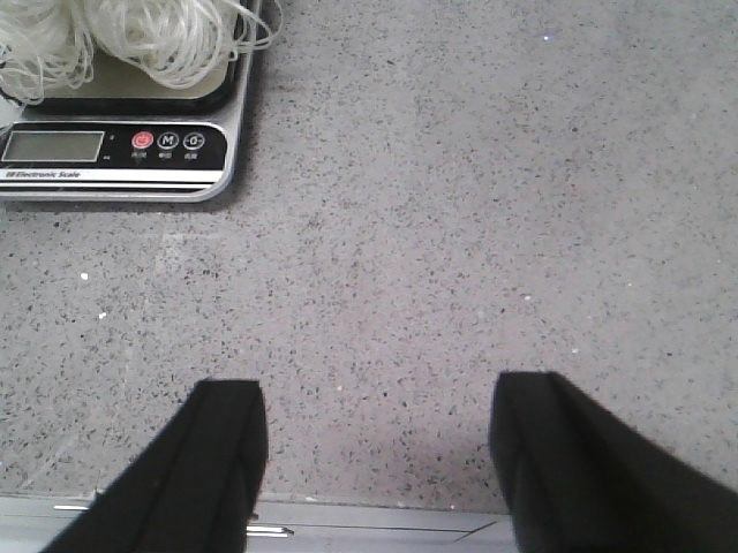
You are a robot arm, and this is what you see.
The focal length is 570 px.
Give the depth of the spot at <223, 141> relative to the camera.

It's about 32.4 cm away.

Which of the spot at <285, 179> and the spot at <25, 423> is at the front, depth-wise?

The spot at <25, 423> is nearer.

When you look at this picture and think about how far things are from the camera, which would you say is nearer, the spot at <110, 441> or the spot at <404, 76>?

It's the spot at <110, 441>.

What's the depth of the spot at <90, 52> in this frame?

The camera is 32.9 cm from the spot at <90, 52>.

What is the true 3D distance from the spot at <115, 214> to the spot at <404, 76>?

approx 20.0 cm

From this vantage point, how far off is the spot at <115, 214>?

The spot at <115, 214> sits about 32.8 cm away.

